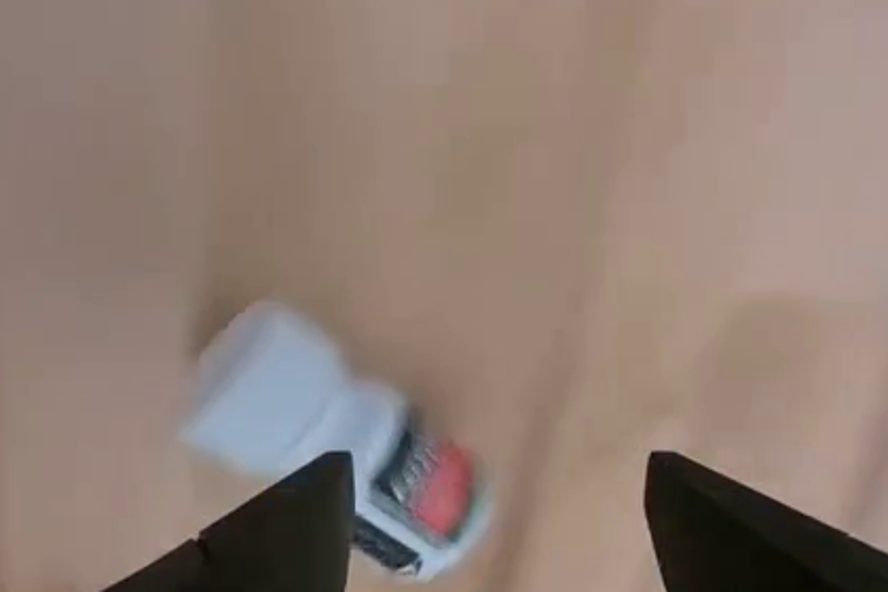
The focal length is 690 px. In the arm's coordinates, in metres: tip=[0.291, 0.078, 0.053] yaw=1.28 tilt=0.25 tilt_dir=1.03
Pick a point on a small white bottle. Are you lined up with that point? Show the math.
Small white bottle: pixel (286, 409)
Spot straight below the gripper: (420, 326)
Offset right in the picture ~ -0.034 m
Offset up in the picture ~ -0.012 m
Picture right, in the arm's axes = (cos(yaw), sin(yaw)) = (cos(1.28), sin(1.28)) = (0.287, 0.958)
Picture up, in the arm's axes = (-sin(yaw), cos(yaw)) = (-0.958, 0.287)
Move = offset right * picture right + offset up * picture up = -0.034 * (0.287, 0.958) + (-0.012) * (-0.958, 0.287) = (0.002, -0.036) m
Goal = tip + move = (0.291, 0.078) + (0.002, -0.036) = (0.293, 0.042) m
Distance to move = sqrt(0.002**2 + (-0.036)**2) = 0.036 m
Lined up (within 0.02 m)? 0.036 >= 0.02, so no
